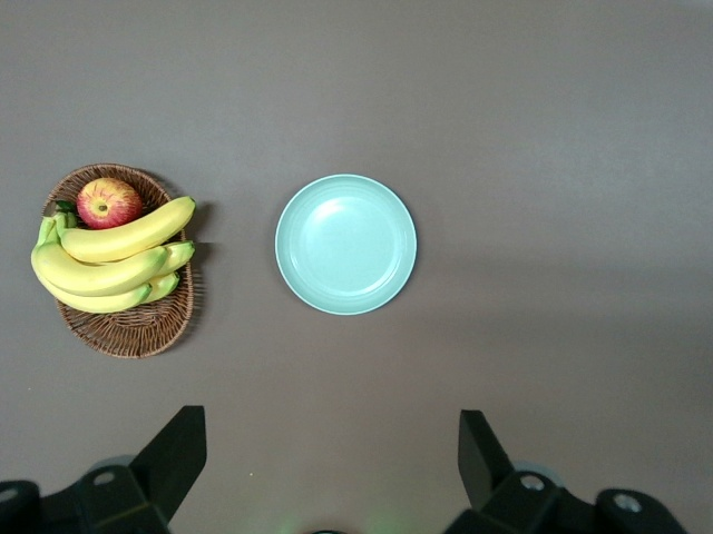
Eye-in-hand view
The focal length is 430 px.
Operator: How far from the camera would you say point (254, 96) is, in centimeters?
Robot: About 60.1 centimeters.
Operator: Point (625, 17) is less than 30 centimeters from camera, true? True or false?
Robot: False.
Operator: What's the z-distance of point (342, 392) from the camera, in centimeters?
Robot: About 66.7 centimeters.
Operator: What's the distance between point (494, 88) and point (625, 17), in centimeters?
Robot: About 19.6 centimeters.
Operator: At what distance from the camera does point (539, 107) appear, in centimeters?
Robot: About 59.9 centimeters.
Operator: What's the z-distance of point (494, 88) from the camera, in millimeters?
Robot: About 596 millimeters.
